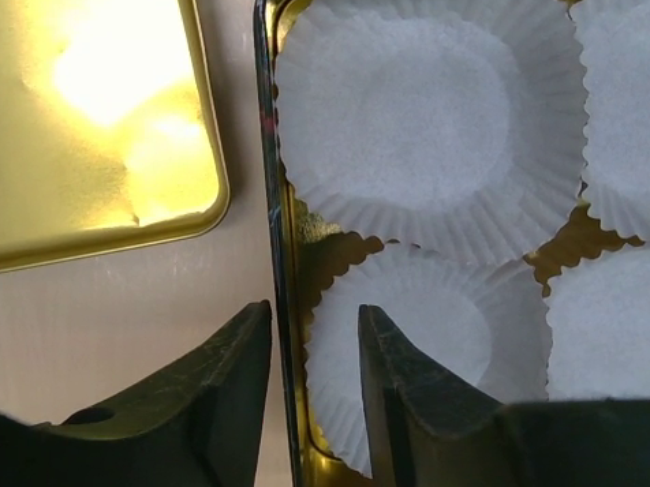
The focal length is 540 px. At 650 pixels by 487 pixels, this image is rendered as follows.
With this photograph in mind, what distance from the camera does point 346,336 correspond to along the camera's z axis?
0.167 m

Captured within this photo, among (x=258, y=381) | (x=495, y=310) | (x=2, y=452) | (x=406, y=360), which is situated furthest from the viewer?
(x=495, y=310)

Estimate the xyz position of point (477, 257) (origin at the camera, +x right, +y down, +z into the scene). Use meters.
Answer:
(0.047, 0.004, 0.165)

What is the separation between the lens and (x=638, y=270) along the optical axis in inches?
6.51

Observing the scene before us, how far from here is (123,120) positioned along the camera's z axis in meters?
0.174

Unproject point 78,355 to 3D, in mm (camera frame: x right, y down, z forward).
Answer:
(-92, 42, 198)

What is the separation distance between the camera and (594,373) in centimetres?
18.0

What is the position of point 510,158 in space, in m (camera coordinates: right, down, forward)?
(0.055, -0.025, 0.160)

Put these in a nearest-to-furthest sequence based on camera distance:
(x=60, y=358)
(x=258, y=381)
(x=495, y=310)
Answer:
(x=258, y=381), (x=495, y=310), (x=60, y=358)

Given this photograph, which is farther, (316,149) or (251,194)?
(251,194)

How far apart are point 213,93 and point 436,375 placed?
120 millimetres

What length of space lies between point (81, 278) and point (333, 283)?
93 millimetres

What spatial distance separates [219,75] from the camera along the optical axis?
171 mm

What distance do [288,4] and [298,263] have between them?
0.255 ft

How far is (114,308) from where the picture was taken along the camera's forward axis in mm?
194

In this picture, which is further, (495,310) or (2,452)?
(495,310)

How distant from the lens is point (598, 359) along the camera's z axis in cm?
17.8

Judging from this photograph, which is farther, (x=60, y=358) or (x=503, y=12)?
(x=60, y=358)

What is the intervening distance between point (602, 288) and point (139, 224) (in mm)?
154

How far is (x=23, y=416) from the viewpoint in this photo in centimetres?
20.5

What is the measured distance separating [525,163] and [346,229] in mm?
57

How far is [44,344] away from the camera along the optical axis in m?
0.197

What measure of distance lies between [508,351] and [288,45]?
0.116 m
